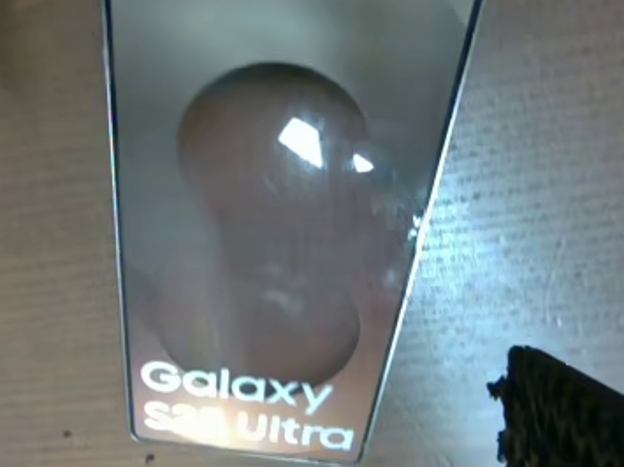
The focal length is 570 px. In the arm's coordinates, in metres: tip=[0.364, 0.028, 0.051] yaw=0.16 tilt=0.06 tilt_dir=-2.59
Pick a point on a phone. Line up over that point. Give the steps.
Phone: pixel (282, 211)
Going straight down, the gripper lands at: (240, 209)
Gap right in the image ≈ 0.010 m
Gap up in the image ≈ -0.001 m
Image right, in the arm's axes = (cos(yaw), sin(yaw)) = (cos(0.16), sin(0.16)) = (0.987, 0.159)
Image up, in the arm's axes = (-sin(yaw), cos(yaw)) = (-0.159, 0.987)
Move = gap right × image right + gap up × image up = 0.010 × (0.987, 0.159) + (-0.001) × (-0.159, 0.987) = (0.010, 0.001) m
Goal = tip + move = (0.364, 0.028) + (0.010, 0.001) = (0.374, 0.029) m
Length of the move = √(0.010² + 0.001²) = 0.010 m
Lined up before the move (within 0.02 m)? 0.010 < 0.02, so yes
